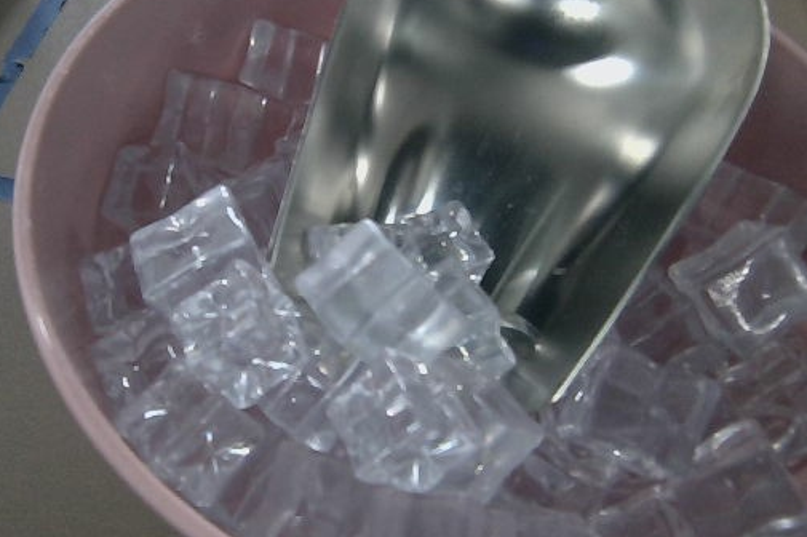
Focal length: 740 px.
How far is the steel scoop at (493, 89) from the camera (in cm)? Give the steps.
Physical size ~ 10.3 cm
Endpoints: (344, 11), (695, 194)
Apparent size = sqrt((695 - 344)**2 + (194 - 11)**2) = 396 px
Distance from the camera = focal length * physical size / apparent size = 740 * 10.3 / 396 = 19.2 cm
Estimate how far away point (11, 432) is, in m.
0.217
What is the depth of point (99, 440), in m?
0.143
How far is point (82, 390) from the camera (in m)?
0.151
